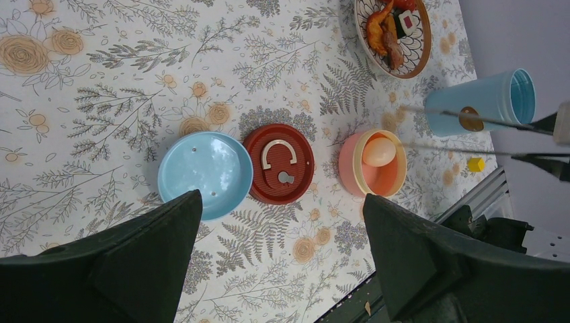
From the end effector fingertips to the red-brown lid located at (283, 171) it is 26 centimetres.
